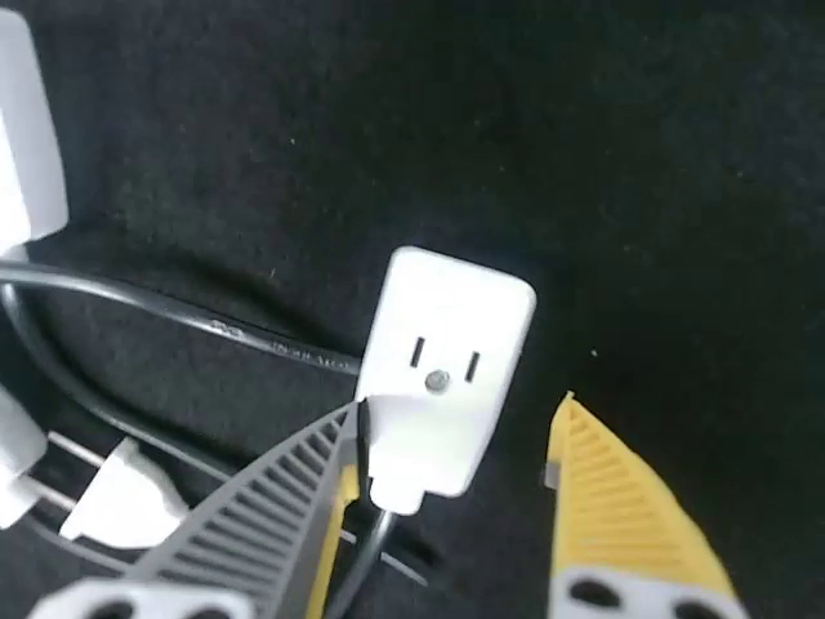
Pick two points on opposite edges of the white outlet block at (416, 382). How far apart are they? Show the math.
True size ≈ 3.1 cm
Opposite edges: (362, 367), (501, 407)
Apparent size = √((501 - 362)² + (407 - 367)²) = 145 px
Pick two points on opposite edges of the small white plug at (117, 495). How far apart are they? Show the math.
True size ≈ 2.9 cm
Opposite edges: (114, 547), (121, 442)
Apparent size = √((121 - 114)² + (547 - 442)²) = 105 px
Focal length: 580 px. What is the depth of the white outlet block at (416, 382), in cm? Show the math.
Distance = focal length × true size / apparent size = 580 × 3.1 / 145 = 12.4 cm
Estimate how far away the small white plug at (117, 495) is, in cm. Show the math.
Distance = focal length × true size / apparent size = 580 × 2.9 / 105 = 16.0 cm
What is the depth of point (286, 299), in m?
0.146
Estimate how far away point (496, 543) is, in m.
0.156
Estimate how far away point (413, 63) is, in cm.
13.2
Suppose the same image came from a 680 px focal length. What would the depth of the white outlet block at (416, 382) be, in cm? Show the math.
Distance = focal length × true size / apparent size = 680 × 3.1 / 145 = 14.5 cm
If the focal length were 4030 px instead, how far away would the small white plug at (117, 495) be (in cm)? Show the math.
Distance = focal length × true size / apparent size = 4030 × 2.9 / 105 = 111.3 cm
